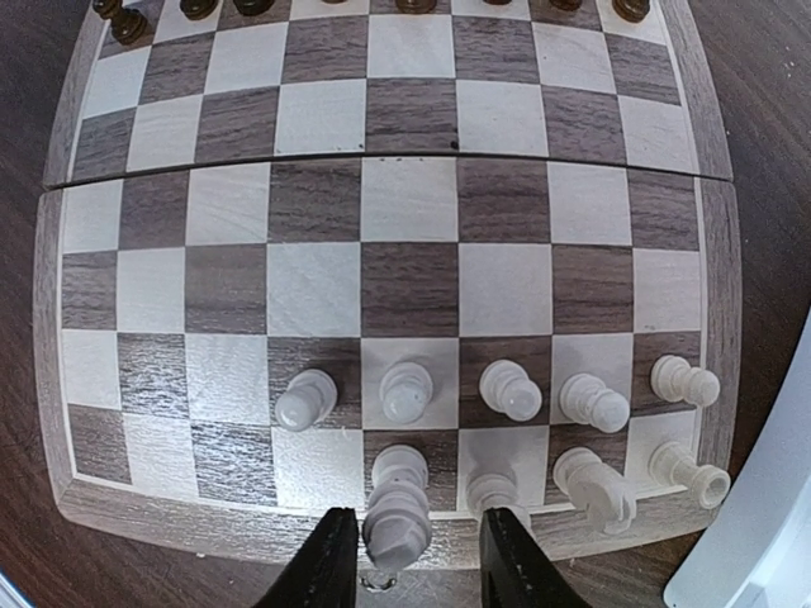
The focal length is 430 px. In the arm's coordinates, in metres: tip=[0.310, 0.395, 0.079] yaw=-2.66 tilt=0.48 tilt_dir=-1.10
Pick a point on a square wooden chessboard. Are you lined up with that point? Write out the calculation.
Square wooden chessboard: pixel (567, 250)
Spot straight below the gripper: (418, 530)
Error right in the picture ≈ 0.050 m
Error up in the picture ≈ 0.073 m
Picture right, in the arm's axes = (cos(yaw), sin(yaw)) = (cos(-2.66), sin(-2.66)) = (-0.886, -0.463)
Picture up, in the arm's axes = (-sin(yaw), cos(yaw)) = (0.463, -0.886)
Move = error right × picture right + error up × picture up = 0.050 × (-0.886, -0.463) + 0.073 × (0.463, -0.886) = (-0.011, -0.088) m
Goal = tip + move = (0.310, 0.395) + (-0.011, -0.088) = (0.299, 0.307) m
Length of the move = √((-0.011)² + (-0.088)²) = 0.089 m
Lined up (within 0.02 m)? 0.089 ≥ 0.02, so no
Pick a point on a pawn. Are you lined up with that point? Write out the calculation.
Pawn: pixel (677, 380)
Spot straight below the gripper: (418, 530)
Error right in the picture ≈ 0.085 m
Error up in the picture ≈ 0.029 m
Picture right, in the arm's axes = (cos(yaw), sin(yaw)) = (cos(-2.66), sin(-2.66)) = (-0.886, -0.463)
Picture up, in the arm's axes = (-sin(yaw), cos(yaw)) = (0.463, -0.886)
Move = error right × picture right + error up × picture up = 0.085 × (-0.886, -0.463) + 0.029 × (0.463, -0.886) = (-0.062, -0.065) m
Goal = tip + move = (0.310, 0.395) + (-0.062, -0.065) = (0.248, 0.330) m
Length of the move = √((-0.062)² + (-0.065)²) = 0.090 m
Lined up (within 0.02 m)? 0.090 ≥ 0.02, so no
